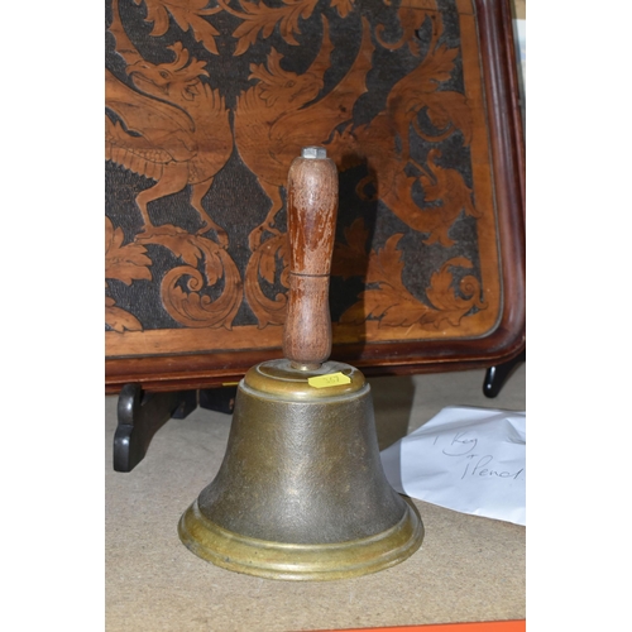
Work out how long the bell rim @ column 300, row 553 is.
~14.7 centimeters

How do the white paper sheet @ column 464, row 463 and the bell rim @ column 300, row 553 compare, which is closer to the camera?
the bell rim

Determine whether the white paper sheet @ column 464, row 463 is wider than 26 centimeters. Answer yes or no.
no

